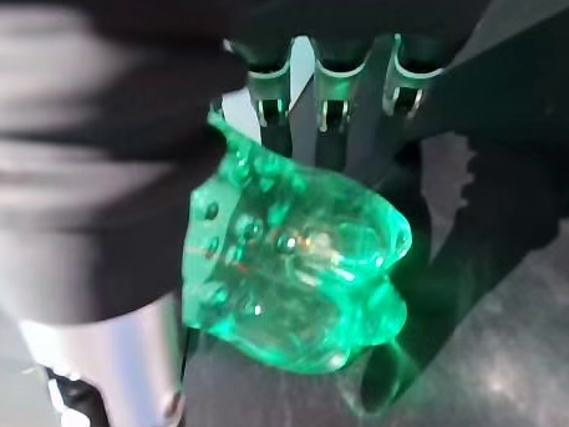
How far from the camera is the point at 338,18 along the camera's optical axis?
7.8 centimetres

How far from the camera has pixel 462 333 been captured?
129 millimetres

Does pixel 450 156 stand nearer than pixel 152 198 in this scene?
No

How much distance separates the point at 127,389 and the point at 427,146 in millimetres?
157

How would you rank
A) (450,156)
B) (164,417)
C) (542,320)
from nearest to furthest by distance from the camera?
(164,417) → (542,320) → (450,156)

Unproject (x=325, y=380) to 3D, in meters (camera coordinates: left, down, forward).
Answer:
(-0.019, 0.077, 0.174)

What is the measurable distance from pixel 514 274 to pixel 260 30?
0.10 m

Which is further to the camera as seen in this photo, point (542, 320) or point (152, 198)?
point (542, 320)

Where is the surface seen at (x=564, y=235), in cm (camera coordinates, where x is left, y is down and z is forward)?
(-8.1, 0.7, 11.6)

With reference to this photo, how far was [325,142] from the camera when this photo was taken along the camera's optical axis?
0.18 meters

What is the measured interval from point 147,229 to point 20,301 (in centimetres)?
2.3

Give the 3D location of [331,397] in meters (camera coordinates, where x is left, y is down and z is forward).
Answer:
(-0.021, 0.082, 0.167)

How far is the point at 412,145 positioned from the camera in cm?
19.0

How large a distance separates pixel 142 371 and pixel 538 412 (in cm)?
10.2

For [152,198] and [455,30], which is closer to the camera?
[152,198]

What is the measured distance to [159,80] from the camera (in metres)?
0.05

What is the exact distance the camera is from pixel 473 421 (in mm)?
114

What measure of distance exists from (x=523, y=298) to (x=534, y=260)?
0.01 m

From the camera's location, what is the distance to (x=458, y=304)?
5.30 inches

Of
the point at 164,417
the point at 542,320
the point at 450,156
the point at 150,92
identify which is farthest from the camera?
the point at 450,156

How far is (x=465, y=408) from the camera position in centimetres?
11.8

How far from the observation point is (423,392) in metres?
0.13
